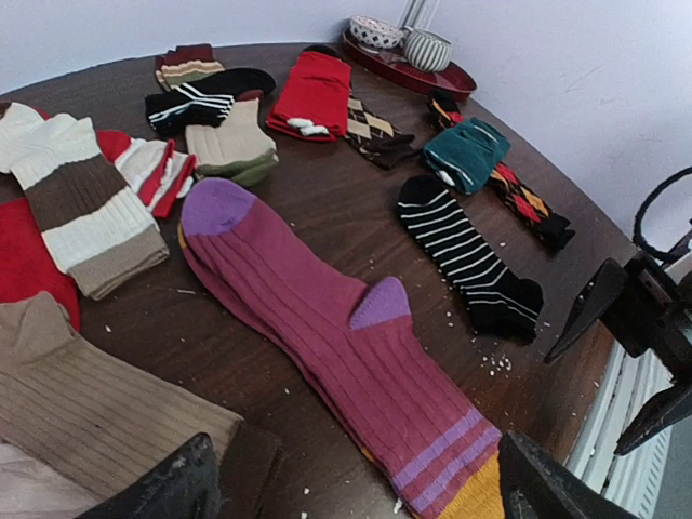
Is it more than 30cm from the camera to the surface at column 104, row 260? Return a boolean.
false
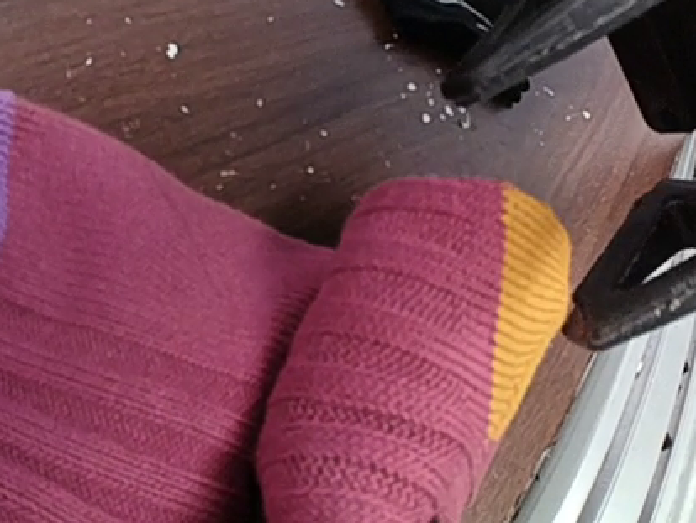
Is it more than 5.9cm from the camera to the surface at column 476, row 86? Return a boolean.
true
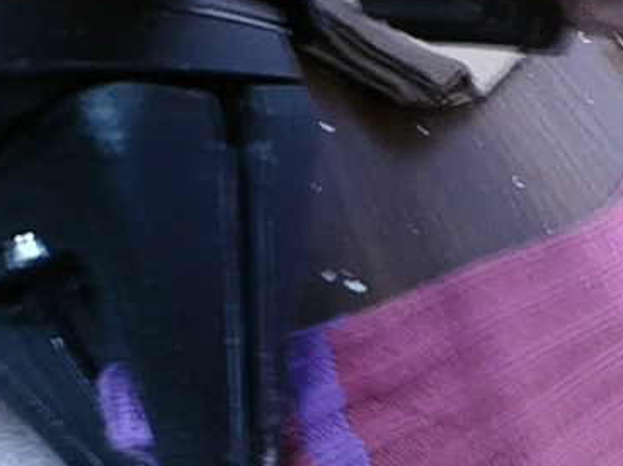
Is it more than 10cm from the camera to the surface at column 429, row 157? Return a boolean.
true
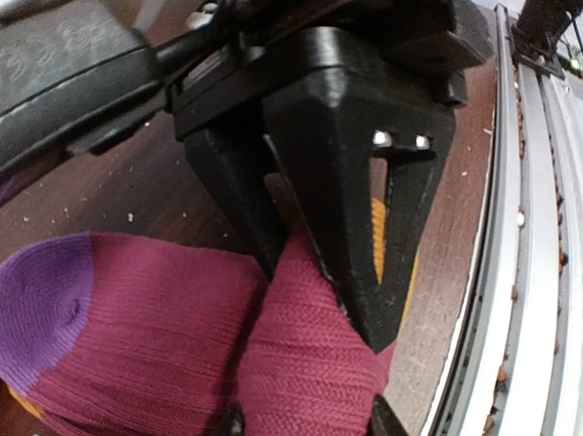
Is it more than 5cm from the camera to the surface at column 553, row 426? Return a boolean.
true
